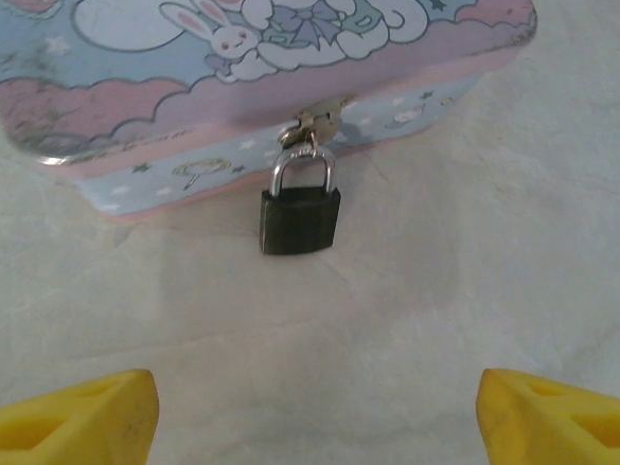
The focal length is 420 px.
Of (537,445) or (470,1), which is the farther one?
(470,1)

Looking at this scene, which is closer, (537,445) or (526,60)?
(537,445)

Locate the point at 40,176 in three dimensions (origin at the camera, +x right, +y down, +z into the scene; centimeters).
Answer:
(-11.3, -2.4, 17.4)

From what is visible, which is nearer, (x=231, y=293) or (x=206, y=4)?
(x=206, y=4)

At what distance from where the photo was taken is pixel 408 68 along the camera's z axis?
133 millimetres

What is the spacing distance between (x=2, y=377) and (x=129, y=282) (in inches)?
2.20

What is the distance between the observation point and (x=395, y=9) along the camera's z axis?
13.5 cm

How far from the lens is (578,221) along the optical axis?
22.2cm

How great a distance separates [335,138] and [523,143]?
0.390 feet

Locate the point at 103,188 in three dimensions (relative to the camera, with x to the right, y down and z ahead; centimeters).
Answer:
(-6.7, -1.4, 13.5)

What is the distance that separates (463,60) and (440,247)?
92 millimetres

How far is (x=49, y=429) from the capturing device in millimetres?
69

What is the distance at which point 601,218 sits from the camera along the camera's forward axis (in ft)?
0.742

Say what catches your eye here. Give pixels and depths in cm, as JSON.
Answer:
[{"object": "cartoon-printed tin", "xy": [194, 97], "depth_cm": 11.6}, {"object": "padlock", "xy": [300, 219], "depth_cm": 16.8}]

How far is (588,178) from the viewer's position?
23.0 centimetres

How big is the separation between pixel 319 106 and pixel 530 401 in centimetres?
10.0

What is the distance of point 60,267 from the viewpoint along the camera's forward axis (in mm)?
168

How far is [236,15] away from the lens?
4.86 inches
